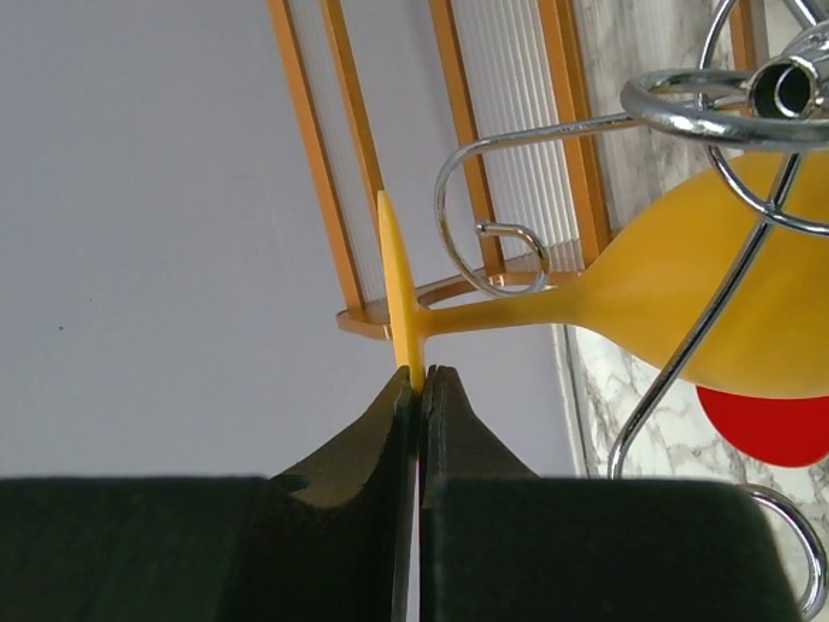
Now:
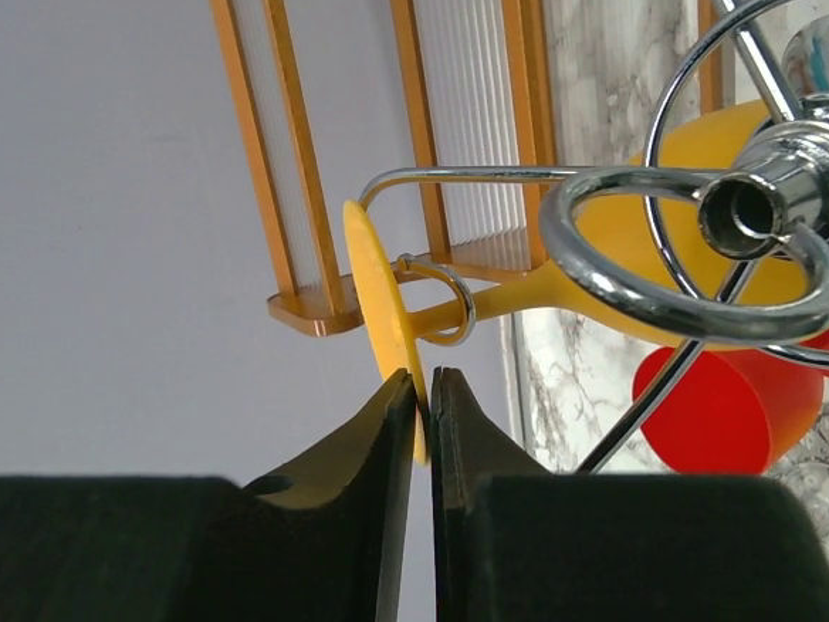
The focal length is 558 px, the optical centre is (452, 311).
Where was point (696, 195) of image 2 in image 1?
[744, 85]
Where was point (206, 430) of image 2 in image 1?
[279, 450]
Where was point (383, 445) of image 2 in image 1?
on the gripper
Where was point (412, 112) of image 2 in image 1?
[461, 136]
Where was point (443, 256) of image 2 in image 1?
[497, 269]
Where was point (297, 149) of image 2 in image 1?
[364, 167]
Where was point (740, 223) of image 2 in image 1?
[783, 108]
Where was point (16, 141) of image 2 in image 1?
[113, 187]
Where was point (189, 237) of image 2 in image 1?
[260, 267]
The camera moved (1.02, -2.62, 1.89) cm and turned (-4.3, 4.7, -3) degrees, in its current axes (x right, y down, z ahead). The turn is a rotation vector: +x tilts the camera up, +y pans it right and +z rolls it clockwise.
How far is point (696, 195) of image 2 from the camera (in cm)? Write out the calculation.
Match in image 1: (744, 85)
Lens distortion: small
Corrected for the turn = (744, 85) rotated by (4.3, -4.7, 3) degrees = (708, 59)
Disparity in y = 59 - 195 = -136 px
Pixels from centre = 59 - 311 = -252 px
Depth = (focal length * move down - pixels from centre * move ahead) / disparity = (558 * (-2.62) - (-252) * 1.89) / (-136) = (-1461.96 - (-476.28)) / (-136) = -985.68 / (-136) = 7.2 cm
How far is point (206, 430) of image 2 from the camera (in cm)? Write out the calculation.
Match in image 1: (279, 450)
Lens distortion: small
Corrected for the turn = (279, 450) rotated by (4.3, -4.7, 3) degrees = (224, 399)
Disparity in y = 399 - 430 = -31 px
Pixels from centre = 399 - 311 = 88 px
Depth = (focal length * move down - pixels from centre * move ahead) / disparity = (558 * (-2.62) - 88 * 1.89) / (-31) = (-1461.96 - 166.32) / (-31) = -1628.28 / (-31) = 52.5 cm
